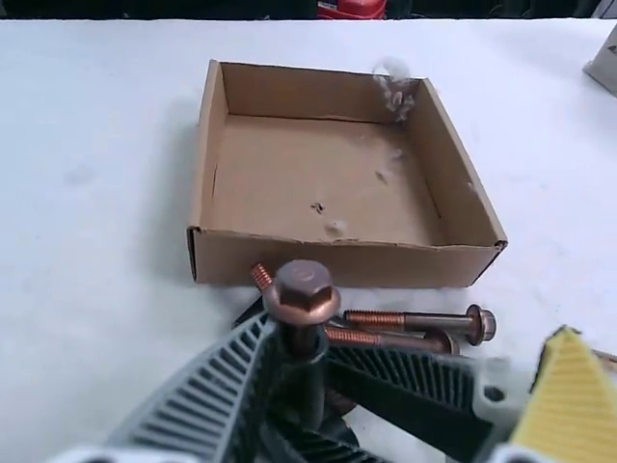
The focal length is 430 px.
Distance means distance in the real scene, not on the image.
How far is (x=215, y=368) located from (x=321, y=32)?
397 millimetres

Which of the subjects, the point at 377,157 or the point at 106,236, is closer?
the point at 106,236

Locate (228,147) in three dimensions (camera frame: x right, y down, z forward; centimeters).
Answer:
(-5.6, -6.1, 30.3)

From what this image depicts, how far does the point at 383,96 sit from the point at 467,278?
0.16 m

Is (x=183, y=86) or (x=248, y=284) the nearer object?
(x=248, y=284)

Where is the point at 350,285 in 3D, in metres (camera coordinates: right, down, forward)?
(0.023, 0.027, 0.239)

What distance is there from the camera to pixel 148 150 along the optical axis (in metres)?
0.28

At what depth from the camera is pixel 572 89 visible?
41.6 cm

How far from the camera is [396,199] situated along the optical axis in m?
0.29

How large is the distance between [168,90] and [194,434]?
300 mm

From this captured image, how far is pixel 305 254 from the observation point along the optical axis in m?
0.22

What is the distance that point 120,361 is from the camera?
19.1cm

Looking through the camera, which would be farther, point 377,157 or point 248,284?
point 377,157

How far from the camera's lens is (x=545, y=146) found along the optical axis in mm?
349

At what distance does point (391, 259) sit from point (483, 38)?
0.35 m

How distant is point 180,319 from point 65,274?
62 mm

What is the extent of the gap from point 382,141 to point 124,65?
0.684ft

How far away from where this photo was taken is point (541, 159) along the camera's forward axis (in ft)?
1.10

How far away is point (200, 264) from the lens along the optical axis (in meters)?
0.22

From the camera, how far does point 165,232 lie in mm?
240

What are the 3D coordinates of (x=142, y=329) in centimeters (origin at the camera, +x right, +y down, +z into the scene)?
(-7.7, 4.4, 20.2)
